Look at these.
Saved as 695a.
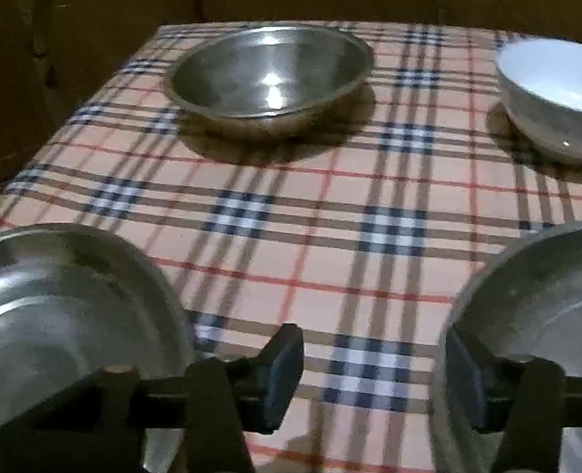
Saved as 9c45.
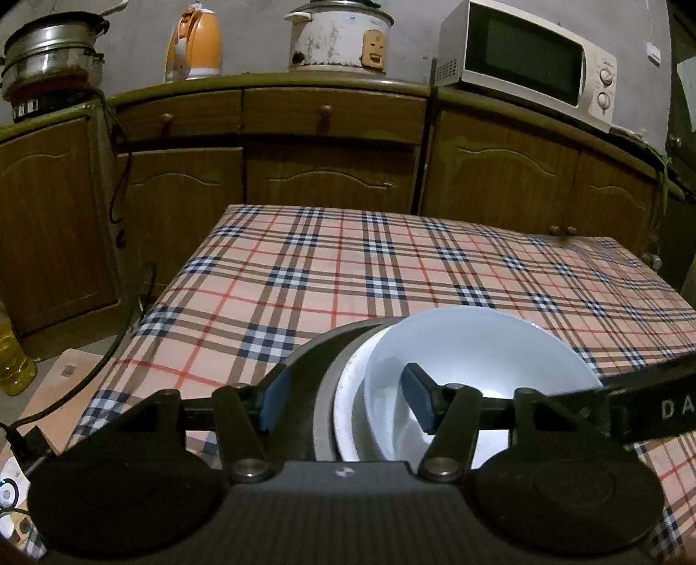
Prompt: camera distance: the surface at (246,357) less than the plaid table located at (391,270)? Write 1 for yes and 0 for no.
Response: 1

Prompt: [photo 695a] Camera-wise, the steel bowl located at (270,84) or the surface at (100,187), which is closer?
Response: The surface at (100,187).

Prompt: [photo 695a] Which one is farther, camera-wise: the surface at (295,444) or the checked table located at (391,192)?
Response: The checked table located at (391,192).

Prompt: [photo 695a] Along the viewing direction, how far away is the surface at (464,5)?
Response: Approximately 24.6 inches.

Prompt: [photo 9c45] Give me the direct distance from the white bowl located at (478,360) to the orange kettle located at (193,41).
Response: Approximately 34.7 inches.

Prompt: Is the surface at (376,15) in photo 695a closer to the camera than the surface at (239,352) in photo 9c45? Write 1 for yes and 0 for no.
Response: 0

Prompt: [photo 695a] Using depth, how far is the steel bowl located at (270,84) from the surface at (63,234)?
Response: Approximately 8.9 inches.

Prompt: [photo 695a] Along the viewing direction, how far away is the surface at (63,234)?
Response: Approximately 11.2 inches.

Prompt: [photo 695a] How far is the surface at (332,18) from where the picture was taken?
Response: Approximately 28.0 inches.

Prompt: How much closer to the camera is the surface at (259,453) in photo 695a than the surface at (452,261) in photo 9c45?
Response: 7.3 inches.

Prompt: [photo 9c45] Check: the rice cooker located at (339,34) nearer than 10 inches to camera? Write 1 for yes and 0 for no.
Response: 0

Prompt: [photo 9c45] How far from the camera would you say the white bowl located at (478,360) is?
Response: Approximately 6.9 inches.

